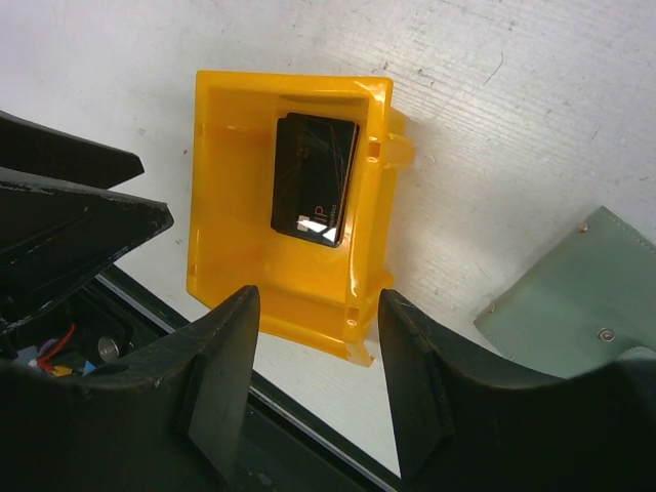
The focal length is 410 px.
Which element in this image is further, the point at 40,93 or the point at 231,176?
the point at 40,93

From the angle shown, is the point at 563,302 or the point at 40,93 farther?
the point at 40,93

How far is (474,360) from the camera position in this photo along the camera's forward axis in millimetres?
80

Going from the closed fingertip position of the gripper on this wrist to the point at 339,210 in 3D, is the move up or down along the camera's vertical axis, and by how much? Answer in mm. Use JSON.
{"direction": "up", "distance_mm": 43}

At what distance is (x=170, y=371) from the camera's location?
7.0cm

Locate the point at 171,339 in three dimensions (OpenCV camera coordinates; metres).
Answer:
(-0.035, 0.022, 0.092)

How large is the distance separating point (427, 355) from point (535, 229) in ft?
0.653

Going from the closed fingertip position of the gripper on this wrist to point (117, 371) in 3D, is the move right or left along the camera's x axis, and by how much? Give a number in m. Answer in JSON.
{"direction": "left", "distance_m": 0.034}

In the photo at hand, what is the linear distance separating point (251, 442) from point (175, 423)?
1.122 feet

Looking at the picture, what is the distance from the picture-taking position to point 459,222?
26.6 cm

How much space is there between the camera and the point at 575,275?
9.21 inches

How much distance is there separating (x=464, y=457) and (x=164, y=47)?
1.223 ft

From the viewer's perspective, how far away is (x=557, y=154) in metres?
0.237

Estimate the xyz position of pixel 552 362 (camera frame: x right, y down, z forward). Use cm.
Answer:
(14.1, 7.3, 24.8)

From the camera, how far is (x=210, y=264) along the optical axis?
0.883ft

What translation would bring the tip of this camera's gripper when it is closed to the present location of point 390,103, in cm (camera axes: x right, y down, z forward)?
(3.4, -8.8, 4.8)

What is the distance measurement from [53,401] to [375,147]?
18.1 cm

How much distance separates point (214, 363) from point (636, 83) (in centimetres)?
25.8

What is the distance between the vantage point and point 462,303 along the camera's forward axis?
10.76 inches

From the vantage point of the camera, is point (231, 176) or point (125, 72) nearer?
point (231, 176)

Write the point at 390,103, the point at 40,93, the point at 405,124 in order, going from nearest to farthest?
the point at 390,103 < the point at 405,124 < the point at 40,93

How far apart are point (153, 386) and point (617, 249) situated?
0.249 metres

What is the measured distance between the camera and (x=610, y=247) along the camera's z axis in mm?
223

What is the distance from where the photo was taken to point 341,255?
299mm

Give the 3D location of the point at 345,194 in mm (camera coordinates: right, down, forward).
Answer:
(14, -35, 284)

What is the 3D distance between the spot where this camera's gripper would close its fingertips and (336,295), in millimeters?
157

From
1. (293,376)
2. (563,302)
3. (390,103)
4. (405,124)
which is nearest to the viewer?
(390,103)
